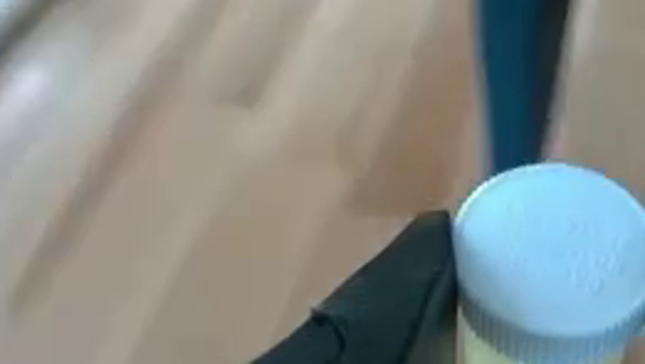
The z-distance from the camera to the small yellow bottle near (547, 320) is 3.5 in.
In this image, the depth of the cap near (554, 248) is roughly 3.7 in.
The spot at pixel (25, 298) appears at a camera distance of 12.6 in.
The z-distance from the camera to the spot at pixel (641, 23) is 14.5 in.
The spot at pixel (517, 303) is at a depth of 3.6 in.
